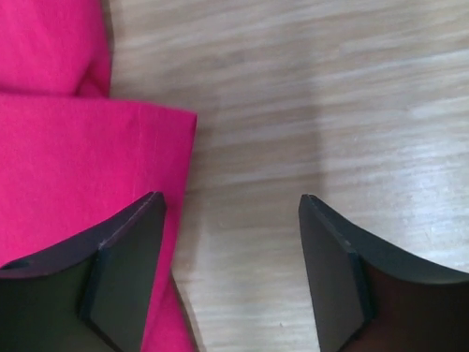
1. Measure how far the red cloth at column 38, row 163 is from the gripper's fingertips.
About 8.6 cm.
